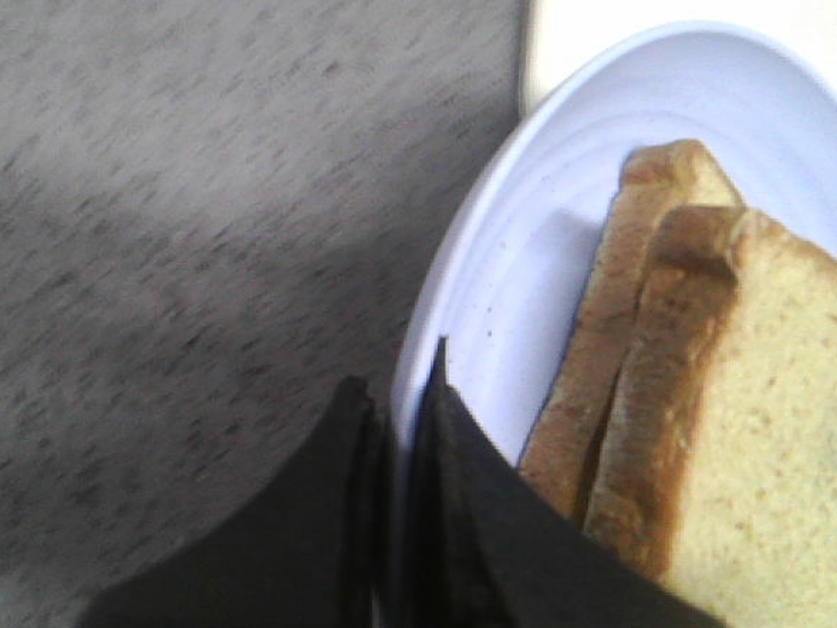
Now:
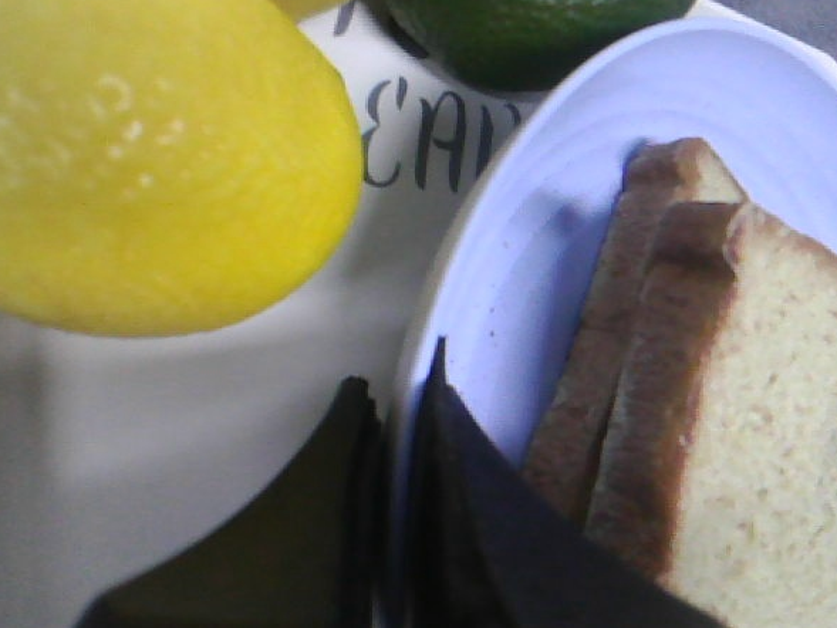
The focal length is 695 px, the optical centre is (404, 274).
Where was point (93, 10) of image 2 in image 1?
out of view
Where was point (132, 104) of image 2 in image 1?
out of view
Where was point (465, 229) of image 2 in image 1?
moved
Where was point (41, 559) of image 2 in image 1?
out of view
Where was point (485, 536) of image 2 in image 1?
on the gripper
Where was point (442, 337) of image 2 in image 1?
moved
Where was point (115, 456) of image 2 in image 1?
out of view
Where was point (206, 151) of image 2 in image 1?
out of view
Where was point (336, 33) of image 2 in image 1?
out of view
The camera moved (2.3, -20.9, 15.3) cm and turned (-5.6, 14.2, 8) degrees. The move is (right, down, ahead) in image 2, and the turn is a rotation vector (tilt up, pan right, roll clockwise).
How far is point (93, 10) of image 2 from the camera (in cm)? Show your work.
In image 1: out of view, so can't triangulate
Depth ≈ 8.2 cm
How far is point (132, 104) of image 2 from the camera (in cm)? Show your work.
In image 1: out of view, so can't triangulate
Depth ≈ 8.3 cm
